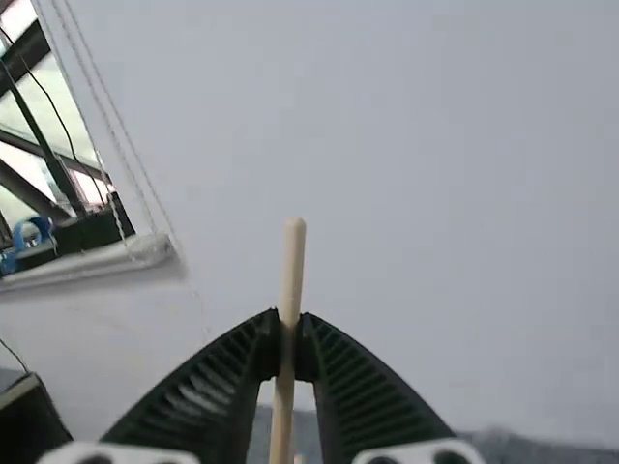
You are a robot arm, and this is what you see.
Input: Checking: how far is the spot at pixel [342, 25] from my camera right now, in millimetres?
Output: 347 millimeters
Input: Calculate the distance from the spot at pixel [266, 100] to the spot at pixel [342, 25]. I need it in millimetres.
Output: 99 millimeters
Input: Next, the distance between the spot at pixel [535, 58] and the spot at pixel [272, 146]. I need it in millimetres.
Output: 230 millimeters
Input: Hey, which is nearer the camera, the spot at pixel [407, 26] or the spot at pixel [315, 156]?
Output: The spot at pixel [407, 26]
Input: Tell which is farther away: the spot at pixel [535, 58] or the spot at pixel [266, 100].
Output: The spot at pixel [266, 100]
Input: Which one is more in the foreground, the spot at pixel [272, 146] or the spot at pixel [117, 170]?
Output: The spot at pixel [272, 146]
